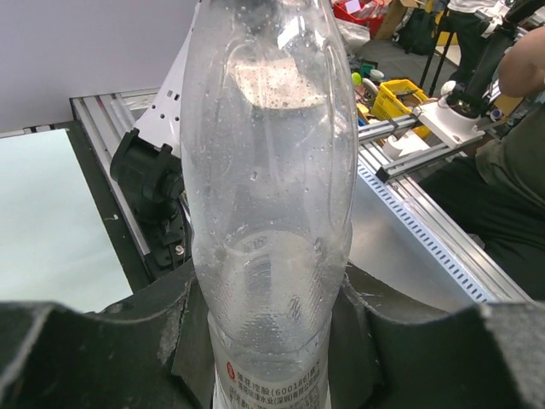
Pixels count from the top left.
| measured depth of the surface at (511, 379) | 32 mm |
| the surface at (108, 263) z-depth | 467 mm |
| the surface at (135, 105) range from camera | 677 mm |
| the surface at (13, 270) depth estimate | 428 mm |
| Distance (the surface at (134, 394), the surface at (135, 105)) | 712 mm |
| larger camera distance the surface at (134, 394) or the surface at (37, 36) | The surface at (37, 36) |
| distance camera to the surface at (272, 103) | 76 mm |
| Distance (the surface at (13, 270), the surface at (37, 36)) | 371 mm |
